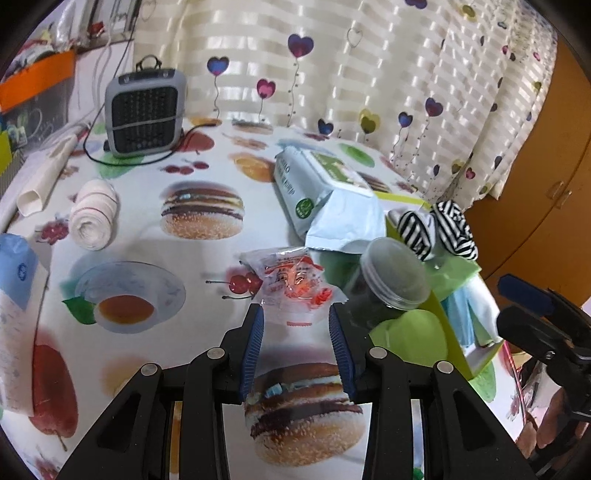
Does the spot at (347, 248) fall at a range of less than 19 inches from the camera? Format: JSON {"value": true}
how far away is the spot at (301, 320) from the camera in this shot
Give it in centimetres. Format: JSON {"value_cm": 17.3}
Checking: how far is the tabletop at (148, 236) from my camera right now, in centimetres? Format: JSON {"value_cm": 18.9}
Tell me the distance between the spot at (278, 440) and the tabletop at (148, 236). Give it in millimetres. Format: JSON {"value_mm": 208}
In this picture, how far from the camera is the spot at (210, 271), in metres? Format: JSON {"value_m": 0.189}
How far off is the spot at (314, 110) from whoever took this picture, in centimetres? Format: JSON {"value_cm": 50.2}
